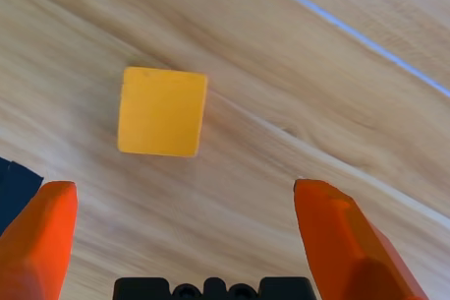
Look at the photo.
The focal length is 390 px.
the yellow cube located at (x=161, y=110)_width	4 cm.
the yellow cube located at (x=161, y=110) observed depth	18 cm.
